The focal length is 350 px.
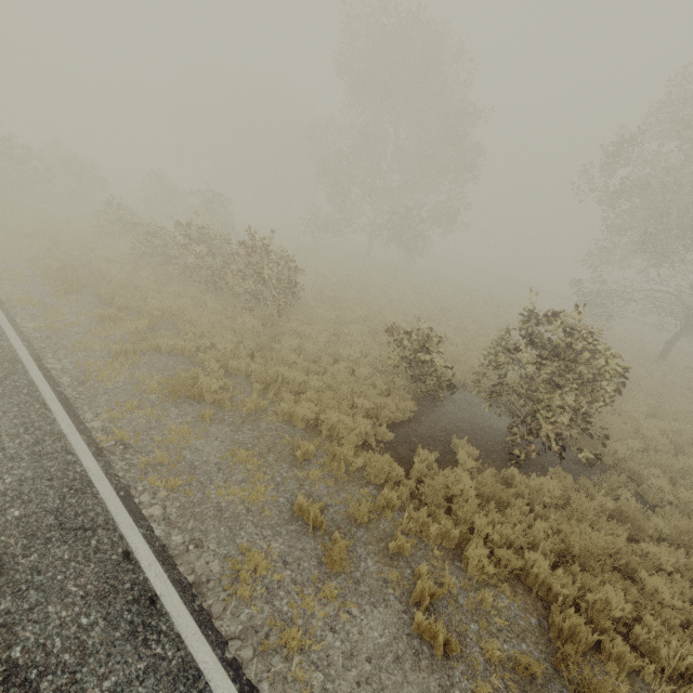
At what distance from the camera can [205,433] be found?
665cm

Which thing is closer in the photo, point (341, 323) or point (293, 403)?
point (293, 403)

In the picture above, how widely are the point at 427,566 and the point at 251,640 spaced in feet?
7.86

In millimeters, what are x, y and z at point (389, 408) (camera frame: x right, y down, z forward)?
(1087, 1582, 8805)

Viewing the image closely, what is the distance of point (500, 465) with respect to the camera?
826cm

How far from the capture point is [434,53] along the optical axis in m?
23.1

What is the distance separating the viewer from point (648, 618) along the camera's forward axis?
5.11 metres

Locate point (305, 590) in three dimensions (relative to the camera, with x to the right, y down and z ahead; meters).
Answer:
(-0.52, 3.14, 4.46)

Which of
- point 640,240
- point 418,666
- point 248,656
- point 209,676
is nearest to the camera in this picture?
point 209,676

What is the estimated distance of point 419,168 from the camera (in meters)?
26.8

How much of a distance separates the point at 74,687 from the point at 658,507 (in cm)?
1026

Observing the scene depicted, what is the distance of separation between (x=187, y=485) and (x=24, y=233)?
16.5m

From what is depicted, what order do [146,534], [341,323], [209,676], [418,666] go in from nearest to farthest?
[209,676] < [418,666] < [146,534] < [341,323]

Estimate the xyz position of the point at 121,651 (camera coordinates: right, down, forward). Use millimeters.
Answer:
(-2185, 2964, 3369)

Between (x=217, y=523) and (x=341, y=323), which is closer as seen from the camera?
(x=217, y=523)

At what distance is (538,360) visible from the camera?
8.15m

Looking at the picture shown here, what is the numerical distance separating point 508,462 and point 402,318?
9.24 metres

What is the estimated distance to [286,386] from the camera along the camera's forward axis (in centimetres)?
891

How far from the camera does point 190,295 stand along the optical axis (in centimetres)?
1253

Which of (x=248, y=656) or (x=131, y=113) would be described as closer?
(x=248, y=656)

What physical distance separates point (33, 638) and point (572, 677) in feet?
19.6
